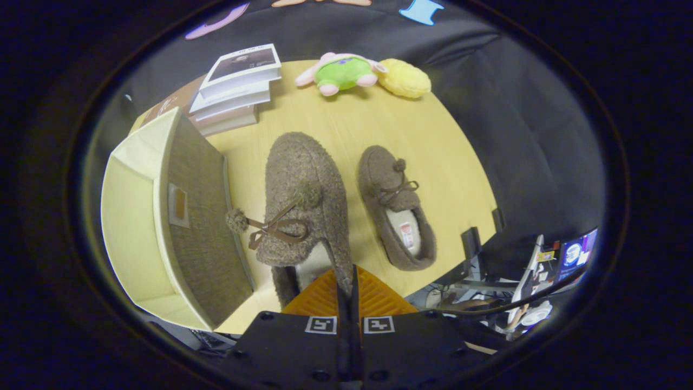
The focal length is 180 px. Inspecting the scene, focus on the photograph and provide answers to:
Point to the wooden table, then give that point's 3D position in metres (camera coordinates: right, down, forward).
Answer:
(433, 141), at (0.211, -0.179, 0.396)

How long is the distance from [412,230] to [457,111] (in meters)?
1.012

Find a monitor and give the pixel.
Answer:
[574, 254]

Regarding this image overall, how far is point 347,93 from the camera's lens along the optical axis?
37.4 centimetres

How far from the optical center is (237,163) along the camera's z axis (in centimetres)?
26.1

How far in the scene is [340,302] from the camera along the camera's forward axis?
0.287ft

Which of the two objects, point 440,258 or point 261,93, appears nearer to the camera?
point 261,93

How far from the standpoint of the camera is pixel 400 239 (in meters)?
0.232

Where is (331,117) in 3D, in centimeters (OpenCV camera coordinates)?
(-4.3, -20.8, 33.8)

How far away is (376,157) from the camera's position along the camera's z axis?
0.847 feet

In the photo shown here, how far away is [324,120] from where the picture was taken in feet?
1.086

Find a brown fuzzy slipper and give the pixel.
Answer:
(303, 206)

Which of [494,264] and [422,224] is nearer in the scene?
[422,224]

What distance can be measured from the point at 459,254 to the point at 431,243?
156 millimetres

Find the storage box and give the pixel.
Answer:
[162,216]

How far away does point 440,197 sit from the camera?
1.116ft

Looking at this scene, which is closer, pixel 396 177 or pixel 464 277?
pixel 396 177

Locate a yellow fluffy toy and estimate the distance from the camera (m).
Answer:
(405,78), 0.345 m

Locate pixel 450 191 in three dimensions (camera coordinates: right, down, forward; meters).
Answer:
(0.222, -0.027, 0.353)

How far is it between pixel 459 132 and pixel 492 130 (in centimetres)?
47.1

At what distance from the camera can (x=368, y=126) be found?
13.99 inches

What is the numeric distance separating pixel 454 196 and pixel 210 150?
0.475 m
